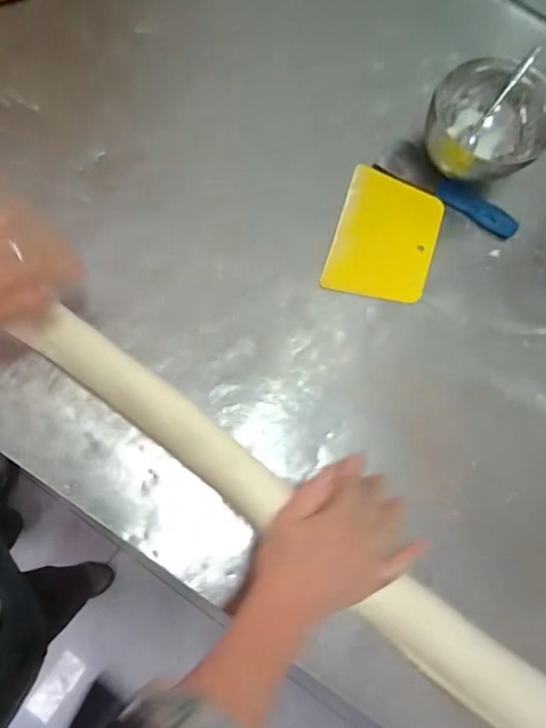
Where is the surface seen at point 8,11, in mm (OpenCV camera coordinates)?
(-335, -419, 583)

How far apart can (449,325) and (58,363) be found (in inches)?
16.20

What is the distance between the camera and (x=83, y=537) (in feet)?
3.35

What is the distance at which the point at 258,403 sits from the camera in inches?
18.29

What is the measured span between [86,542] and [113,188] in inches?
34.52

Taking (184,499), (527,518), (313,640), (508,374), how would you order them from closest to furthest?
(313,640) < (527,518) < (508,374) < (184,499)

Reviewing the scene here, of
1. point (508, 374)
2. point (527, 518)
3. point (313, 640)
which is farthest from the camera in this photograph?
point (508, 374)

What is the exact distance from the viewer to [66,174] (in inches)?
20.14

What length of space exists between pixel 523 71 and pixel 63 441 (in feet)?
2.02

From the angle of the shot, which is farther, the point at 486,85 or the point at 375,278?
the point at 486,85

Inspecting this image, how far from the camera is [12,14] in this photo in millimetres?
586

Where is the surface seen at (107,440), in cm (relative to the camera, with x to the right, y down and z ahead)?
(-17.0, 8.2, 42.0)

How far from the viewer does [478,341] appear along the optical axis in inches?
21.51

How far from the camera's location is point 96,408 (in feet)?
1.42

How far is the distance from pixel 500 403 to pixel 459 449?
72mm

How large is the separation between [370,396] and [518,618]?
0.26 meters

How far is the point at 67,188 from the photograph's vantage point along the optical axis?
20.02 inches

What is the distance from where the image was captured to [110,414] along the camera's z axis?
1.417ft

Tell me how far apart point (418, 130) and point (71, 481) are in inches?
22.03

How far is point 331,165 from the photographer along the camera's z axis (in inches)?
23.64

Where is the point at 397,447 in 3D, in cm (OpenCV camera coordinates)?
(11.4, 9.3, 47.0)

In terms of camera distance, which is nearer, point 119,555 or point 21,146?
point 21,146
